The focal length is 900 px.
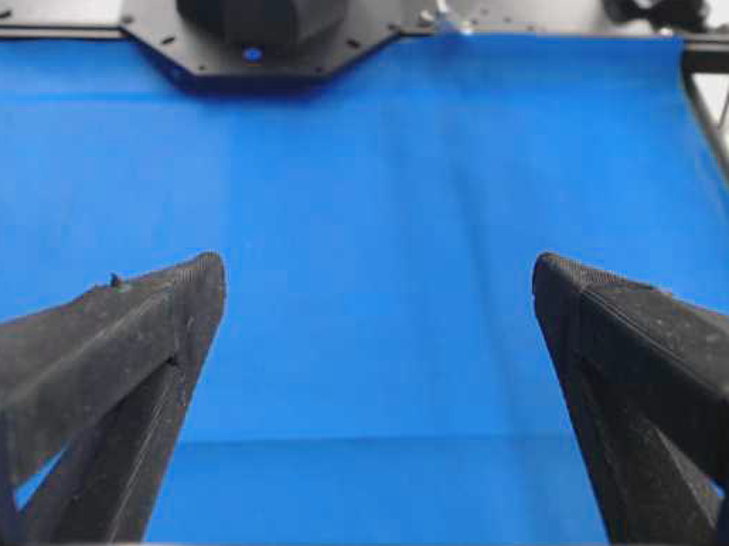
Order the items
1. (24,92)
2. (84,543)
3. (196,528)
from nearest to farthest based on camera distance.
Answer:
(84,543)
(196,528)
(24,92)

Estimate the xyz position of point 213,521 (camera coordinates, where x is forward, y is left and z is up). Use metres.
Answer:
(0.412, 0.069, -0.113)

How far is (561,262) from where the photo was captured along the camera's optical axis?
6.00 inches

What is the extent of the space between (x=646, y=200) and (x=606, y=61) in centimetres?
12.9

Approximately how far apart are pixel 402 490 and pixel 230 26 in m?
0.336

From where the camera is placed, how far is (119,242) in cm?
51.6

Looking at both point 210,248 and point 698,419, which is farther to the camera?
point 210,248

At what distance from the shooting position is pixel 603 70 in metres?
0.641

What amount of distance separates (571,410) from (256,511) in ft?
0.972

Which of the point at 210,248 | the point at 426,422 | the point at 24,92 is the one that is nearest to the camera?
the point at 426,422

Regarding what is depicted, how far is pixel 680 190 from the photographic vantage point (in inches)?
22.63

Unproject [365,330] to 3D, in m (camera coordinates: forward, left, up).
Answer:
(0.488, -0.001, -0.031)

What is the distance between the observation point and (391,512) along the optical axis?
1.381 feet

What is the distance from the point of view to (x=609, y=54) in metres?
0.639

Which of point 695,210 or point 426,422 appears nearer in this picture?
point 426,422

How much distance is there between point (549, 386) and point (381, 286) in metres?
0.108

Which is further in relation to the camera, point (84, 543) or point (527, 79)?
point (527, 79)

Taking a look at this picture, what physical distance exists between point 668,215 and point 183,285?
47.1cm

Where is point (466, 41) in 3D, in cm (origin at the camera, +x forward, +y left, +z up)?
(62.9, -7.2, 16.3)

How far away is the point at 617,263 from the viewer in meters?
0.530

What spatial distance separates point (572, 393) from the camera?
0.476 ft

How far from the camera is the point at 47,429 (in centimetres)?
10.0

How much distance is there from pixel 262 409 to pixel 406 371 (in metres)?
0.078
